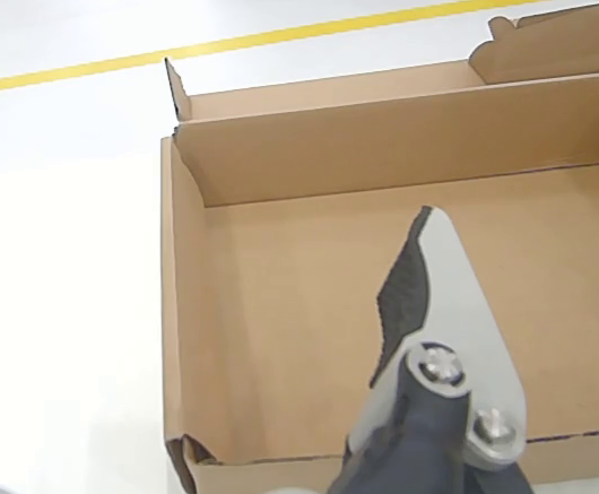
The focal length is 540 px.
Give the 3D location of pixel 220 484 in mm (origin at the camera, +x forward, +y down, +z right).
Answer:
(226, 95, -31)

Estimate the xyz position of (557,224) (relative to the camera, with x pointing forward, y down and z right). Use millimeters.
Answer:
(392, -16, 157)

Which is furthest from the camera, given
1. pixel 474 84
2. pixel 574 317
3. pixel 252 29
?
pixel 252 29

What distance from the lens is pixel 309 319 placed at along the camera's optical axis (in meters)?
0.33

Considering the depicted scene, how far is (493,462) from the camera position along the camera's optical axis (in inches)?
3.49

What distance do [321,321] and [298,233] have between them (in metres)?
0.07

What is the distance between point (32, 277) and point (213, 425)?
0.18 m

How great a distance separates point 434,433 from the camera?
8.2cm

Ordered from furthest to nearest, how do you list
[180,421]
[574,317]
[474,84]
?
[474,84] > [574,317] > [180,421]

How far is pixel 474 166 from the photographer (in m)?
0.42

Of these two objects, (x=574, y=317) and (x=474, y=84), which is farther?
(x=474, y=84)

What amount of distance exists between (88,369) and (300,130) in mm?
209

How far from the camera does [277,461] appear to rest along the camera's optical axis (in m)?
0.21

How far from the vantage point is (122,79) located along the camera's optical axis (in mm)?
1885

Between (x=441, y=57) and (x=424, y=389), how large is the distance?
205.5cm

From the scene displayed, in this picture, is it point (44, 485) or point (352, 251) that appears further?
point (352, 251)

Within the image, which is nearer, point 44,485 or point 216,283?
point 44,485

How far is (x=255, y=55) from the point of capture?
1.99m

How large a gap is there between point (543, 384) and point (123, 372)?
21.5cm

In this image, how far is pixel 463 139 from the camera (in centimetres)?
40.7

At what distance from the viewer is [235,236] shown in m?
0.38

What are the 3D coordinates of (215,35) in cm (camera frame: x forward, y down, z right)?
(210.0, -84.3, -31.3)

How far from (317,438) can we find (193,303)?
0.09 metres
